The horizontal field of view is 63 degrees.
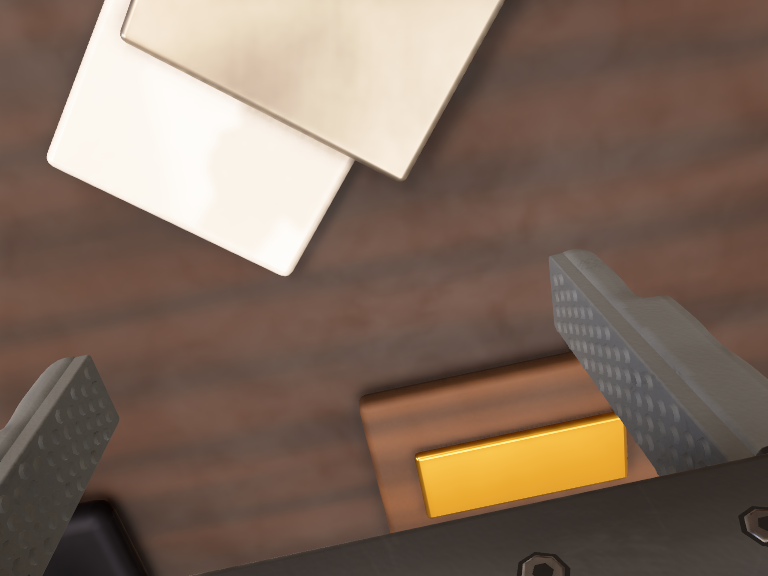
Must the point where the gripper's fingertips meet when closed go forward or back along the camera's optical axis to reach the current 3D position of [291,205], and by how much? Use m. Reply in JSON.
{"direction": "forward", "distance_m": 0.088}

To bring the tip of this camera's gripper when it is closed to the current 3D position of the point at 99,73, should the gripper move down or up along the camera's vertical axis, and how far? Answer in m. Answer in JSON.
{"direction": "up", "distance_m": 0.087}

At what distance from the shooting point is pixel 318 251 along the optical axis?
0.257 m

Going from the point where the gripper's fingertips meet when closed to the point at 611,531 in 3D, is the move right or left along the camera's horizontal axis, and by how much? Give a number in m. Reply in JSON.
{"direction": "right", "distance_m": 0.035}

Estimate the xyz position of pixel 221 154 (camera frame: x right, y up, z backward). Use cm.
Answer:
(-6.0, 4.9, -23.0)

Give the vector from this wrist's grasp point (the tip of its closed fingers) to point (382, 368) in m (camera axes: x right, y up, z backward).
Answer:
(0.013, -0.024, -0.132)

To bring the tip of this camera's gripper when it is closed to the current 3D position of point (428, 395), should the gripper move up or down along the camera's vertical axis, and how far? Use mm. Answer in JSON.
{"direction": "down", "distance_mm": 36}

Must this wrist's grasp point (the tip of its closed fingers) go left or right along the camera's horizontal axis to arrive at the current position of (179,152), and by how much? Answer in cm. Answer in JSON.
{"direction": "left", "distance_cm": 6.1}

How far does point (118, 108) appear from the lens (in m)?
0.220

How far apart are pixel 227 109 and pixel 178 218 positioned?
4.6 cm

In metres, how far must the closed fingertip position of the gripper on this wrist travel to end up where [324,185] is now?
0.101

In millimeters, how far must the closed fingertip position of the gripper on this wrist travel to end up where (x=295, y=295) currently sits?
116

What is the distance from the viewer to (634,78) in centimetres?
23.9

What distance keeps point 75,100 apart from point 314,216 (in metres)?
0.093

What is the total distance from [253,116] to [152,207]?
53 mm

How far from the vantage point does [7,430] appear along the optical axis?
0.121 meters

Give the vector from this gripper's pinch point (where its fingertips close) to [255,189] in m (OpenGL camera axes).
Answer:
(-0.035, 0.050, -0.085)

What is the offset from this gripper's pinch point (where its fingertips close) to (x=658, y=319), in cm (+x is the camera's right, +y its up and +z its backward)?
(6.3, 0.7, 4.0)

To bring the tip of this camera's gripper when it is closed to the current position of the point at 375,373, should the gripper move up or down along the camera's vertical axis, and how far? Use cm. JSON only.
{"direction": "down", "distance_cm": 2.7}

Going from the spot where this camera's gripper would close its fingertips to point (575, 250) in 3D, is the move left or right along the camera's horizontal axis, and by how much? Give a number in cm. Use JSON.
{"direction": "right", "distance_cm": 5.8}
